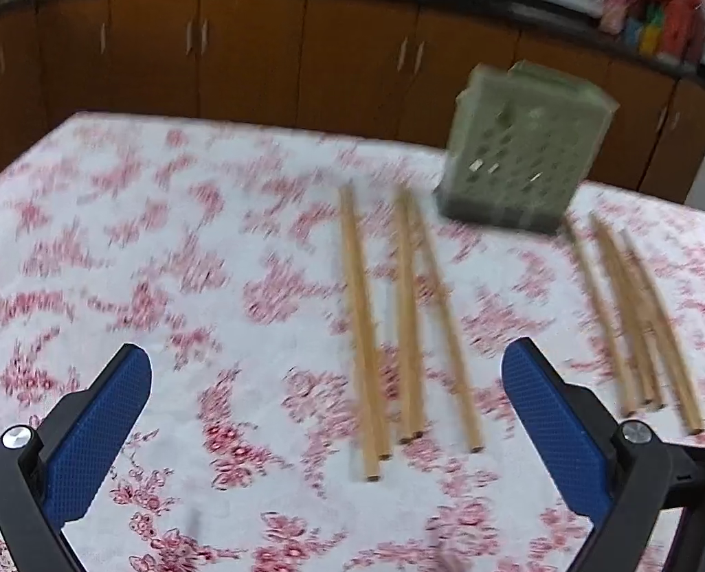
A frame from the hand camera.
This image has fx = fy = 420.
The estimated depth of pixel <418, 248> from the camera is 34.3 cm.
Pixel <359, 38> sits 125.1 cm from the camera.
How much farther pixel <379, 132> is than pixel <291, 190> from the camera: 111.8 cm.
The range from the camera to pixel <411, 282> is 30.7 cm.
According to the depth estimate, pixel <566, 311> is 30.8 cm from the camera.
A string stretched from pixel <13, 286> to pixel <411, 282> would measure 29.4 cm.
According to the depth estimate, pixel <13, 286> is 23.4 cm from the camera.
